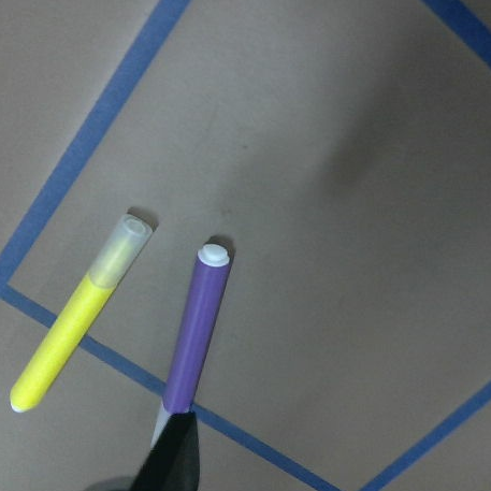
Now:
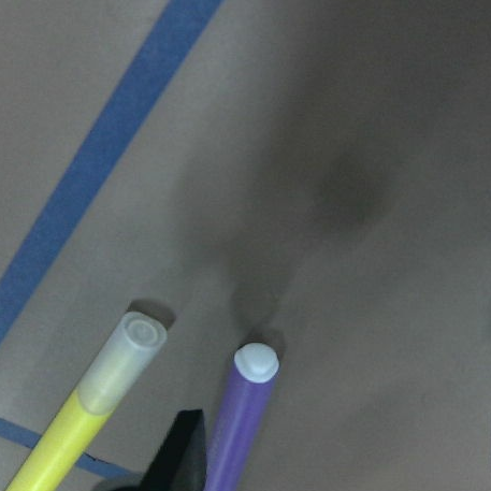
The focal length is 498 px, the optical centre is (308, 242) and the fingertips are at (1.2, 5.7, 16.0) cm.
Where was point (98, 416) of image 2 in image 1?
[104, 289]
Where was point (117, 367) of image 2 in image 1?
[118, 250]
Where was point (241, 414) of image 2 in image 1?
[203, 291]
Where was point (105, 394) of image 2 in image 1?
[109, 271]
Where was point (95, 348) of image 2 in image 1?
[104, 244]
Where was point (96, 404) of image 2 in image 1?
[102, 279]
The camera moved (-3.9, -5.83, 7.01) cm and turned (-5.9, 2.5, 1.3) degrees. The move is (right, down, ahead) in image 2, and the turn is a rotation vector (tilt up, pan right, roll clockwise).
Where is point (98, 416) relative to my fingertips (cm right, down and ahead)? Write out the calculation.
In image 1: (104, 289)
Lens distortion: small
Corrected for the turn = (104, 289) rotated by (5.9, -2.5, -1.3) degrees = (80, 243)
Parallax in y = 243 - 416 = -173 px
Pixels from centre = 243 - 242 = 1 px
Depth = (focal length * move down - pixels from centre * move ahead) / parallax = (498 * (-5.83) - 1 * 7.01) / (-173) = (-2903.34 - 7.01) / (-173) = -2910.35 / (-173) = 16.8 cm
Right of the camera = (x - centre x) * depth / focal length = (98 - 308) * 16.8 / 498 = -7.1 cm
Down from the camera = (y - centre y) * depth / focal length = (416 - 242) * 16.8 / 498 = 5.9 cm
Offset = (right, down, depth) - fingertips = (-7.1, 5.9, 16.8) - (1.2, 5.7, 16.0) = (-8.3, 0.2, 0.8) cm
Between the fingers? no
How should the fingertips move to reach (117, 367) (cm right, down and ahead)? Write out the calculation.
In image 1: (118, 250)
Lens distortion: small
Corrected for the turn = (118, 250) rotated by (5.9, -2.5, -1.3) degrees = (92, 203)
Parallax in y = 203 - 367 = -164 px
Pixels from centre = 203 - 242 = -39 px
Depth = (focal length * move down - pixels from centre * move ahead) / parallax = (498 * (-5.83) - (-39) * 7.01) / (-164) = (-2903.34 - (-273.39)) / (-164) = -2629.95 / (-164) = 16.0 cm
Right of the camera = (x - centre x) * depth / focal length = (117 - 308) * 16.0 / 498 = -6.1 cm
Down from the camera = (y - centre y) * depth / focal length = (367 - 242) * 16.0 / 498 = 4.0 cm
Offset = (right, down, depth) - fingertips = (-6.1, 4.0, 16.0) - (1.2, 5.7, 16.0) = (-7.3, -1.7, 0.0) cm
Between the fingers? no
